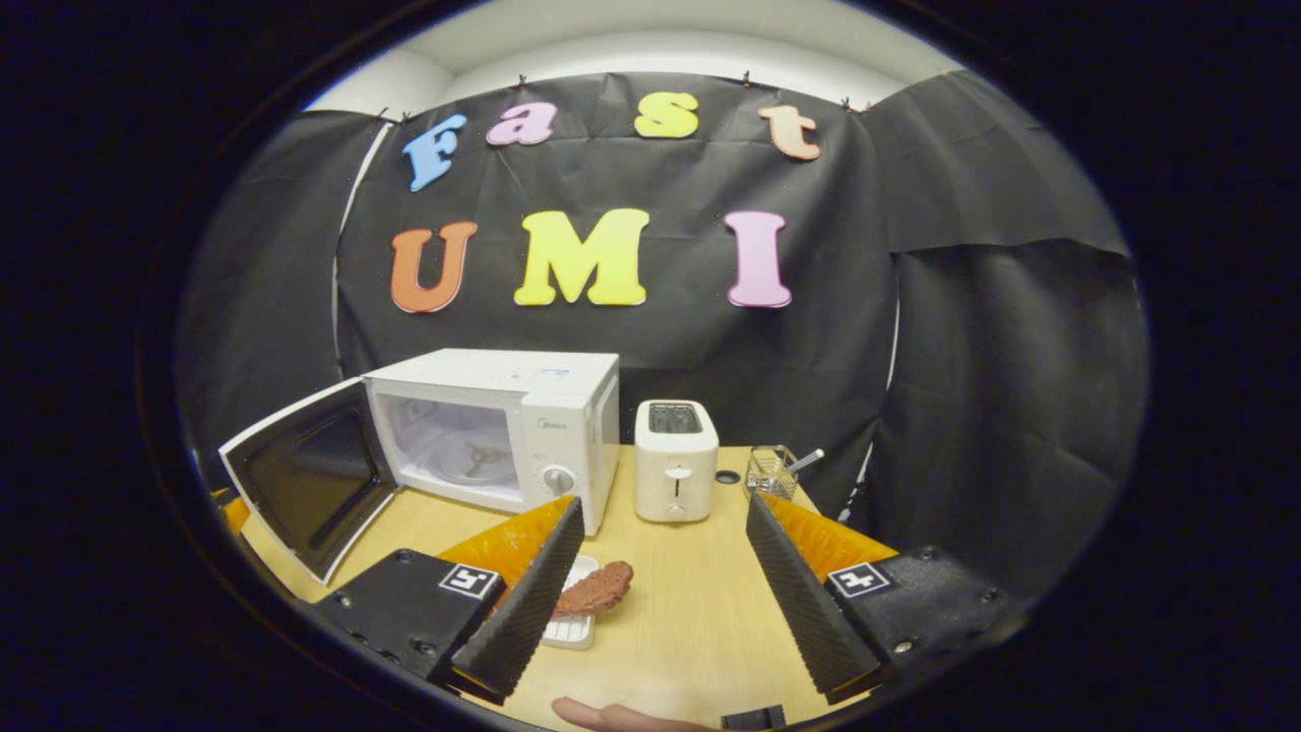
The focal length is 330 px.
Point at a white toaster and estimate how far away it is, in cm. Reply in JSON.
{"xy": [675, 461], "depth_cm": 45.8}
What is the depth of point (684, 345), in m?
0.831
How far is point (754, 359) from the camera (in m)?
0.832
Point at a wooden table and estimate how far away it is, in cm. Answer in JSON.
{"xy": [701, 609], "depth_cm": 28.4}
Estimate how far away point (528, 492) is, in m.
0.410
